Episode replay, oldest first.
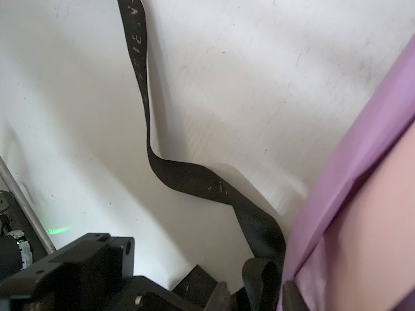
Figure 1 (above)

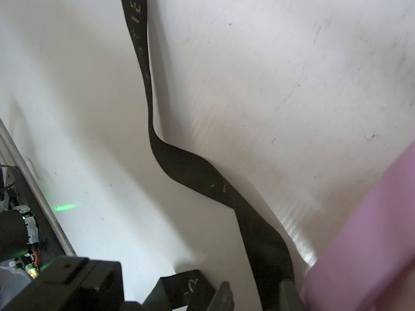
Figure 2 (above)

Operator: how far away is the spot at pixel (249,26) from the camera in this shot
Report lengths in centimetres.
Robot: 13.5 centimetres.
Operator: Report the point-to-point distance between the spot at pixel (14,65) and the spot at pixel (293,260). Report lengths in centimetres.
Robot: 46.8 centimetres.
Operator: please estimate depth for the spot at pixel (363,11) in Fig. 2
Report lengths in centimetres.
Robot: 9.4 centimetres.
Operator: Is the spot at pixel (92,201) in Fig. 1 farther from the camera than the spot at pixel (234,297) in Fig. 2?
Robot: Yes.
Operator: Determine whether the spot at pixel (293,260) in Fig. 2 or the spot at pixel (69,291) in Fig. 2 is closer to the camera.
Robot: The spot at pixel (69,291) in Fig. 2.
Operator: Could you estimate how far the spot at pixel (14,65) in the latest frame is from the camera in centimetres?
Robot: 40.9 centimetres.
